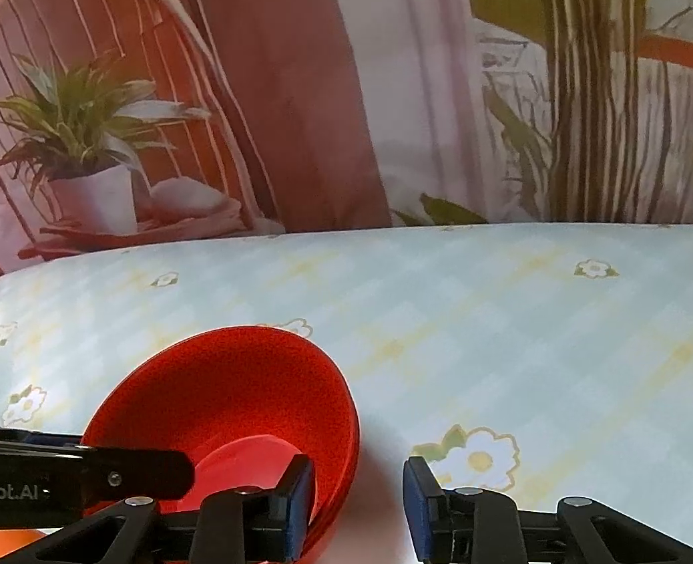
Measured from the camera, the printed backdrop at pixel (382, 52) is 34.9cm away.
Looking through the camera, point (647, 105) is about 29.6cm away.
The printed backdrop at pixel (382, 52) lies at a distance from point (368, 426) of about 27.0cm.
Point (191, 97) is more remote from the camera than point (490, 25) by 10.7cm.
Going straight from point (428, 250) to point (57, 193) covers 47.4cm.
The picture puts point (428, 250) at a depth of 33.4cm.
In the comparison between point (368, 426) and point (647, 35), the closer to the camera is point (368, 426).
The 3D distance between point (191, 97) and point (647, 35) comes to 37.1cm.
